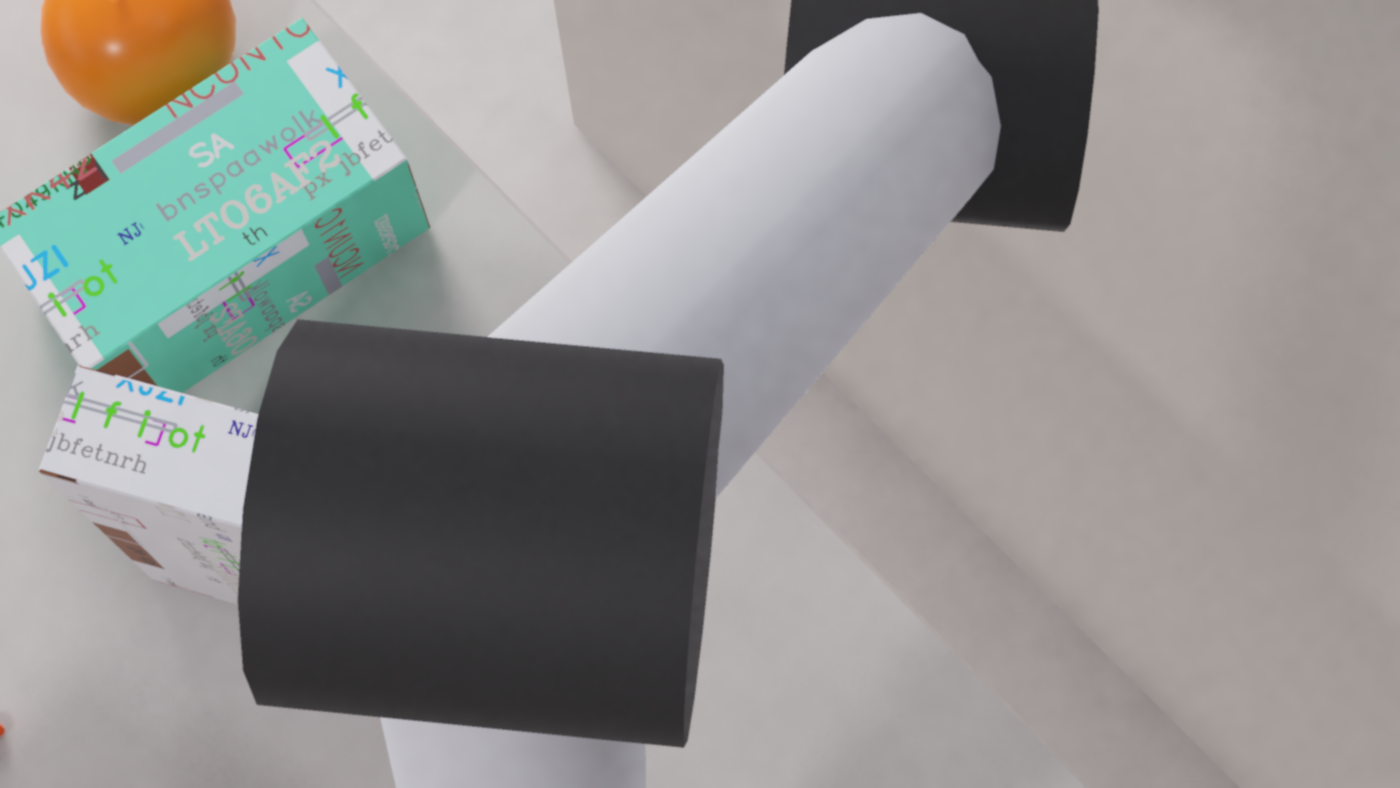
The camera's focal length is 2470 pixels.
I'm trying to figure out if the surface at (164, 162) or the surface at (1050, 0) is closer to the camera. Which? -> Going with the surface at (1050, 0).
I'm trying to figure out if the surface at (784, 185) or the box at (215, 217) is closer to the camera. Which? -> Going with the surface at (784, 185).
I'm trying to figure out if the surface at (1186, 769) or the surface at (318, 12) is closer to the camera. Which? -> Going with the surface at (318, 12).
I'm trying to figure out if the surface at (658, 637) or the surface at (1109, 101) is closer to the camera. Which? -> Going with the surface at (658, 637).
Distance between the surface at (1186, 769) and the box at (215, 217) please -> My estimate is 0.95 meters.
